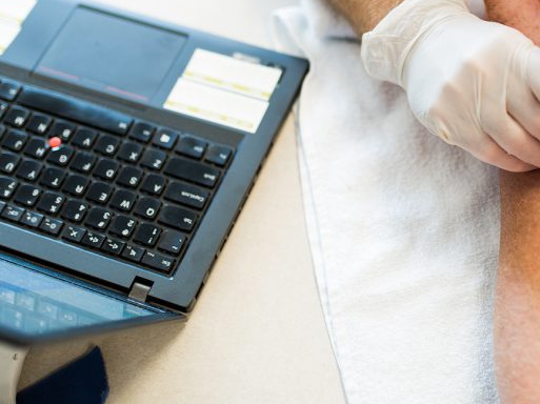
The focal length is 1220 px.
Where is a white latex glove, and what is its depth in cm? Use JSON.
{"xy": [479, 83], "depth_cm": 85.6}
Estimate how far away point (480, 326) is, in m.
0.852
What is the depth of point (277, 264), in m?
0.882
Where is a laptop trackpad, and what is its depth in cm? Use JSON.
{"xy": [112, 54], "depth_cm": 95.6}
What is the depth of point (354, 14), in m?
0.951
